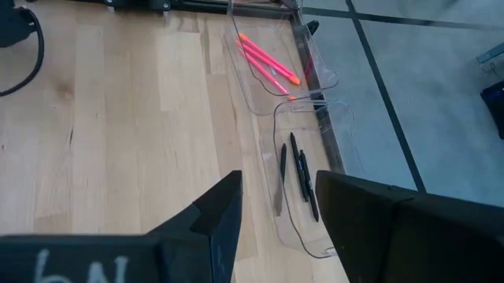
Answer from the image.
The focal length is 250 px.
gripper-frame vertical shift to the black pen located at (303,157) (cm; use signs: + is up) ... -16.7
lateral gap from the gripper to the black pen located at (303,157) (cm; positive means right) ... 9.5
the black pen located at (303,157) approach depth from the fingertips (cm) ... 39.6
